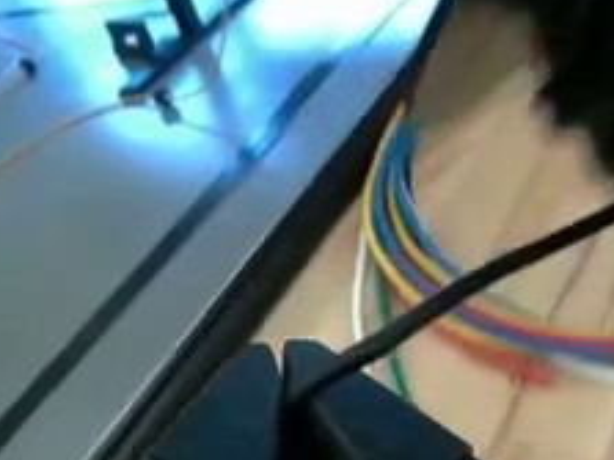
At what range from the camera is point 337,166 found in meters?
0.56

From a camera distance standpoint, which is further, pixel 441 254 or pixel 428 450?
pixel 441 254

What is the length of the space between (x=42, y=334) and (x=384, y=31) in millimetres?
1421

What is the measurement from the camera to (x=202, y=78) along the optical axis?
2.91 metres

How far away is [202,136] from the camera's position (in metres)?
2.57

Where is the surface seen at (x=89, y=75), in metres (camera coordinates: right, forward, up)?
(-0.806, 3.209, 0.567)

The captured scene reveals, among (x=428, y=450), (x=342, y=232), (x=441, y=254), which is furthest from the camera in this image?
(x=342, y=232)

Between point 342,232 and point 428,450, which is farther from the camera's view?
point 342,232

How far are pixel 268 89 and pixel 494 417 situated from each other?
2.37 meters

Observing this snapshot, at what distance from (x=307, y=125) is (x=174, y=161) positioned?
0.38m

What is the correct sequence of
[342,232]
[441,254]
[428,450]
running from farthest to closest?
1. [342,232]
2. [441,254]
3. [428,450]

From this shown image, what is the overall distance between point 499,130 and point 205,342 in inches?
9.09

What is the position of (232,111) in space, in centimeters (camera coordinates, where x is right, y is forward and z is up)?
(-22.9, 264.1, 35.0)

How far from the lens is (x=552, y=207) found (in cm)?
49.0

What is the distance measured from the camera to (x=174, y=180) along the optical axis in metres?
2.41

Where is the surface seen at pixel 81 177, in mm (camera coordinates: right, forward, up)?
(-678, 2598, 156)

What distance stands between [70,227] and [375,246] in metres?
2.00

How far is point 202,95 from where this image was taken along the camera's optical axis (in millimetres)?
2796

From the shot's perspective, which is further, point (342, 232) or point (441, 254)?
point (342, 232)

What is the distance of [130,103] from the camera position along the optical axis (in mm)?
2923

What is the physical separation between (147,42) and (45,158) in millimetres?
614

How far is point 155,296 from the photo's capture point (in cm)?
200.1

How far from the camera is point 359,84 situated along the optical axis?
2561 millimetres
